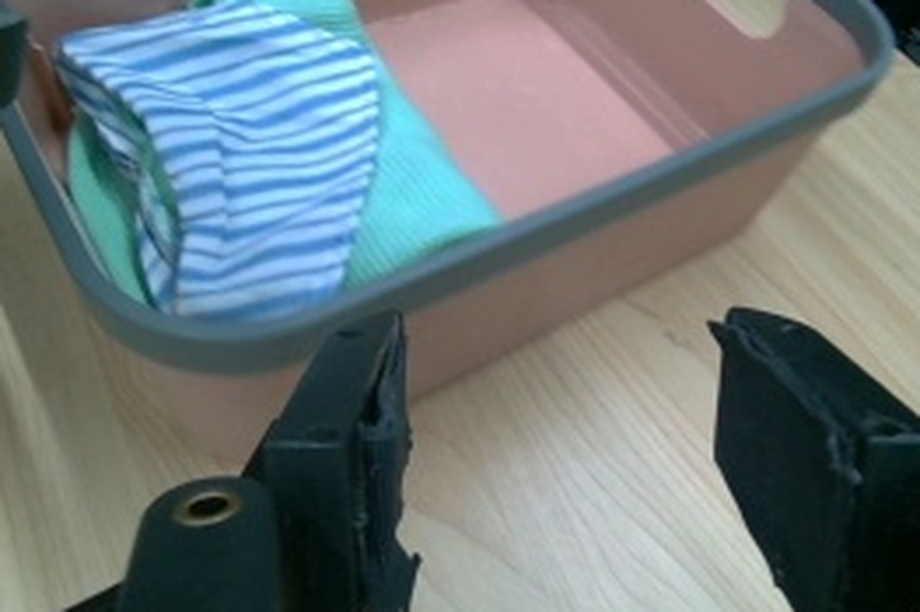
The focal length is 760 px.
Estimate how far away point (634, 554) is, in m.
0.237
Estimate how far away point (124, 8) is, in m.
0.280
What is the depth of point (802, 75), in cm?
29.4
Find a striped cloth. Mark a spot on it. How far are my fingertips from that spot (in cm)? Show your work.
Where the fingertips would meet: pixel (559, 358), depth: about 11.2 cm
Striped cloth: pixel (225, 96), depth: about 26.9 cm
Ahead = object depth - fingertip depth = 26.9 - 11.2 = 15.7 cm
Right of the fingertips: about -10.6 cm
Down from the fingertips: about -8.4 cm
Total distance = sqrt(ahead^2 + right^2 + down^2) = sqrt(15.7^2 + (-10.6)^2 + (-8.4)^2) = 20.7 cm
